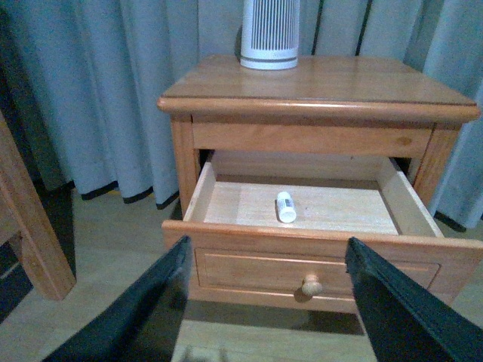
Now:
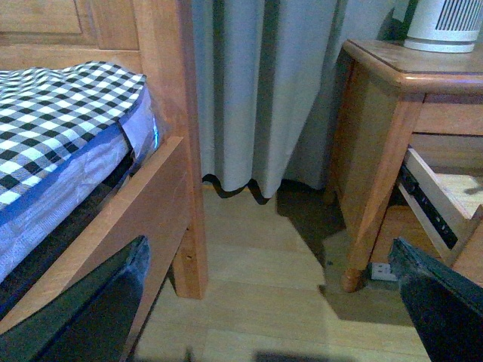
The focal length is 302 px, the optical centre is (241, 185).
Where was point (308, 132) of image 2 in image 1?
hidden
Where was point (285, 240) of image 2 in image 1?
hidden
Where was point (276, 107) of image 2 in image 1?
hidden
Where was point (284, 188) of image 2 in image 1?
hidden
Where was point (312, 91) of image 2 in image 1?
hidden
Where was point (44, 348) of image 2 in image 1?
on the gripper
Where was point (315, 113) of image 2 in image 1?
hidden
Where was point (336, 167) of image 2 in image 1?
hidden
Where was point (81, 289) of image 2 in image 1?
on the gripper
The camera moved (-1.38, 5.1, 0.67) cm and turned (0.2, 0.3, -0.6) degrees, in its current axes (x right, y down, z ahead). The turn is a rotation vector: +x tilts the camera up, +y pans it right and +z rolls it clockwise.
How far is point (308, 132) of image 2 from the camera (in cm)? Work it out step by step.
Same point in image 1: hidden, so can't triangulate
Depth by eye ≈ 92.9 cm
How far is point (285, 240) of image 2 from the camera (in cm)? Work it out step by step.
Same point in image 1: hidden, so can't triangulate
Depth by eye ≈ 84.1 cm
